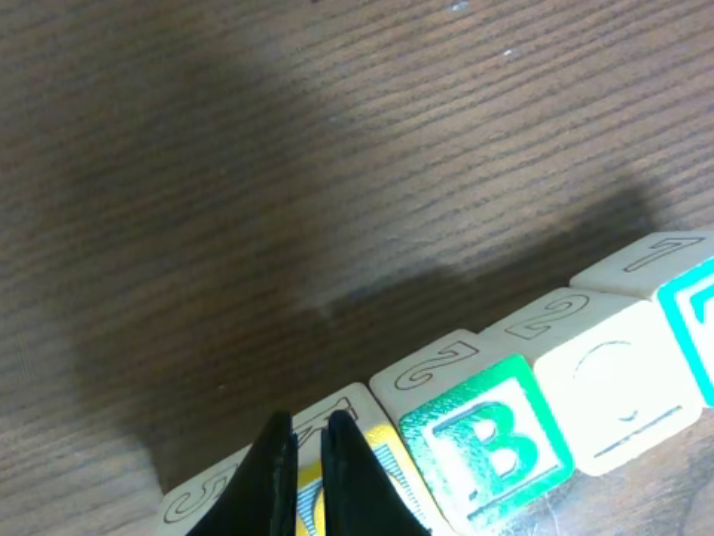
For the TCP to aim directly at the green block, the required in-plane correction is 4 centimetres right and 0 centimetres down.
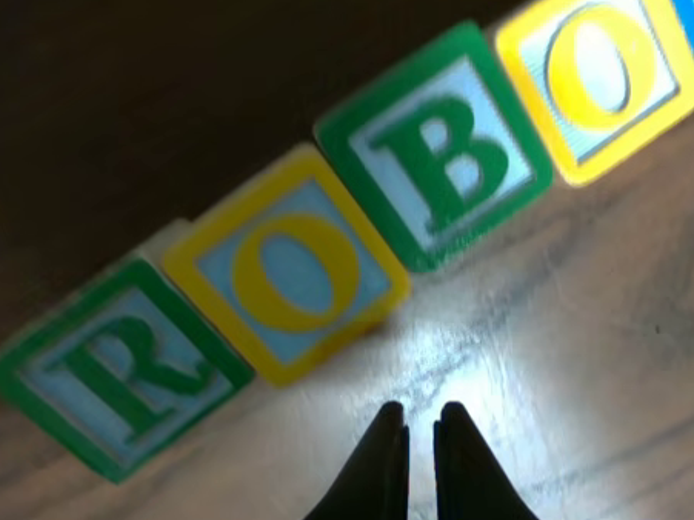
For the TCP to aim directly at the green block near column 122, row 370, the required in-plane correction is 4 centimetres left and 2 centimetres up.
